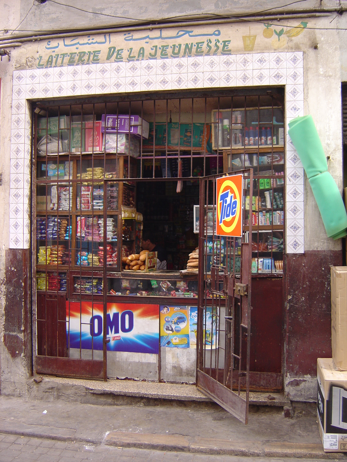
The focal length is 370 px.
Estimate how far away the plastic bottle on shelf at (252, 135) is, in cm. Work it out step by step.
Opposite edges: (251, 126), (252, 145)
Real size ≈ 24.5 cm
Size in pixels = √((252 − 251)² + (145 − 126)²) = 19 px
Distance from the camera = focal length × real size / size in pixels = 370 × 24.5 / 19 = 477.1 cm
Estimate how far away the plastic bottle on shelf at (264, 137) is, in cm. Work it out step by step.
Opposite edges: (263, 126), (263, 145)
Real size ≈ 23.2 cm
Size in pixels = 145 − 126 = 19 px
Distance from the camera = focal length × real size / size in pixels = 370 × 23.2 / 19 = 451.8 cm
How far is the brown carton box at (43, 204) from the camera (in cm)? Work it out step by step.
Opposite edges: (43, 195), (43, 210)
Real size ≈ 20.8 cm
Size in pixels = 210 − 195 = 15 px
Distance from the camera = focal length × real size / size in pixels = 370 × 20.8 / 15 = 513.1 cm
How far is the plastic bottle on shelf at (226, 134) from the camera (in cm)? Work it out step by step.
Opposite edges: (226, 118), (226, 147)
Real size ≈ 35.8 cm
Size in pixels = 147 − 118 = 29 px
Distance from the camera = focal length × real size / size in pixels = 370 × 35.8 / 29 = 456.8 cm
